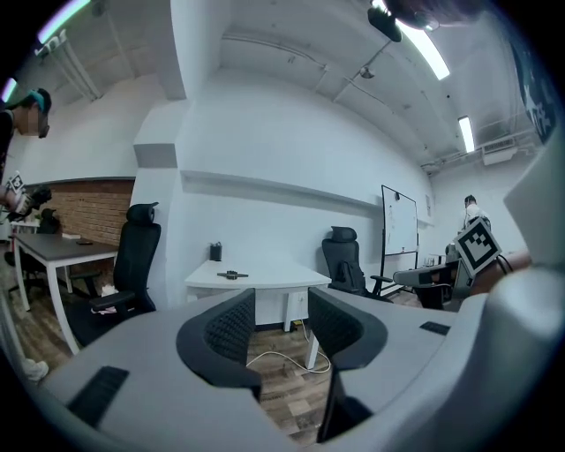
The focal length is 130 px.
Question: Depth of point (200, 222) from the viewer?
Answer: 1.16 m

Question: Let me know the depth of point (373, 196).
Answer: 1.73 m

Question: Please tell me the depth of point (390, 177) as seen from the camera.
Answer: 1.97 m

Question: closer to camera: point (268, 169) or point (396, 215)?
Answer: point (268, 169)

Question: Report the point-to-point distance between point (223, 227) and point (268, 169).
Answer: 0.71 m

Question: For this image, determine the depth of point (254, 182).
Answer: 1.28 m

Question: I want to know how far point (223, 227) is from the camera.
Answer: 1.23 m

